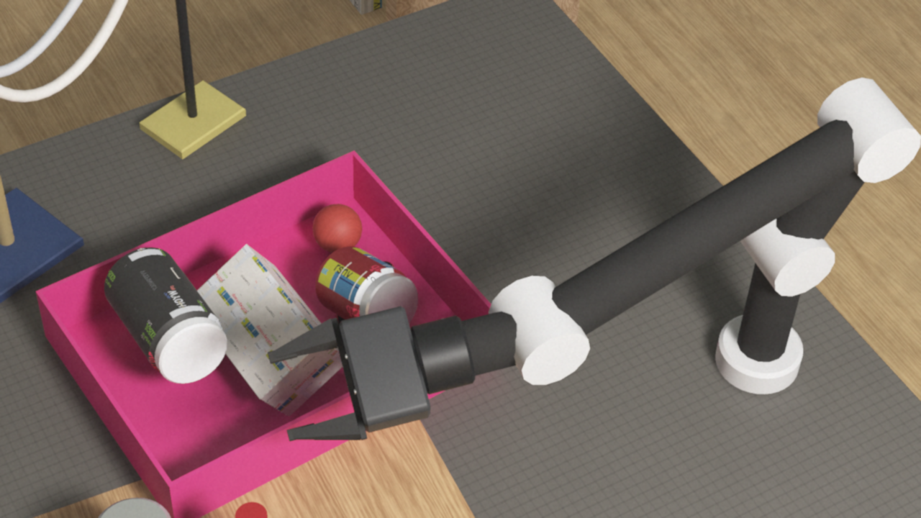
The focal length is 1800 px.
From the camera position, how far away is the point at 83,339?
1965 mm

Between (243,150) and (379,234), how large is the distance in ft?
0.71

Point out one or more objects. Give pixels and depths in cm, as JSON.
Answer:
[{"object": "box", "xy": [264, 326], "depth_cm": 188.3}, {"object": "ball", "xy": [337, 227], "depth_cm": 202.2}]

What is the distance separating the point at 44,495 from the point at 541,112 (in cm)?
78.7

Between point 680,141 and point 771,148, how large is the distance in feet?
4.25

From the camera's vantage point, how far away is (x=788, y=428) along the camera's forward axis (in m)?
1.92

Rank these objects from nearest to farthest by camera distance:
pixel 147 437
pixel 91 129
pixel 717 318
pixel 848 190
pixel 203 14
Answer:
1. pixel 848 190
2. pixel 147 437
3. pixel 717 318
4. pixel 91 129
5. pixel 203 14

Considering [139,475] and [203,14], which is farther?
[203,14]

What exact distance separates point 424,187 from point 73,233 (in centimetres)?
41.5

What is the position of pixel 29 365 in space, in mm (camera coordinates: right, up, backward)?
(-466, -115, -1944)

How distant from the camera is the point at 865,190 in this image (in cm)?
339.6

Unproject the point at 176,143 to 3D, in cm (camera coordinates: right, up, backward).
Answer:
(-34.1, 13.9, -215.7)

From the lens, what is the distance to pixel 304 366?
1860 mm

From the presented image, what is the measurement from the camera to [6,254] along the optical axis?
202.9 centimetres

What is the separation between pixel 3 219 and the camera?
6.585 feet

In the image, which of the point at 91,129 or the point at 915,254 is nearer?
the point at 91,129

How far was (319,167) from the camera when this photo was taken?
2.05 m

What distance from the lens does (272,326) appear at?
6.165 feet
